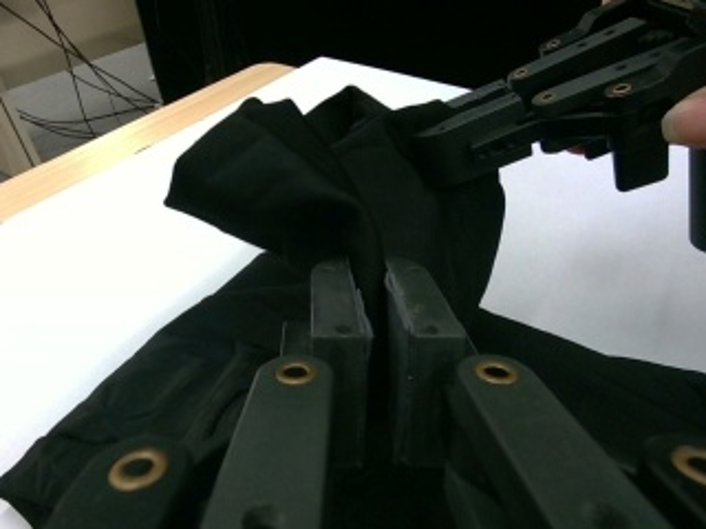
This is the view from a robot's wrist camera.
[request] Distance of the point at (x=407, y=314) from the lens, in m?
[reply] About 0.085 m.
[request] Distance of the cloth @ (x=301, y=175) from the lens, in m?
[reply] About 0.116 m.
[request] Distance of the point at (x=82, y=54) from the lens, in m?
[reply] About 1.472 m.
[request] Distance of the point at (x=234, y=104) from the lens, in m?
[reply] About 0.497 m.
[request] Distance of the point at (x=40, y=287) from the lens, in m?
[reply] About 0.289 m.
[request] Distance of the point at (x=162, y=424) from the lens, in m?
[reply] About 0.223 m.
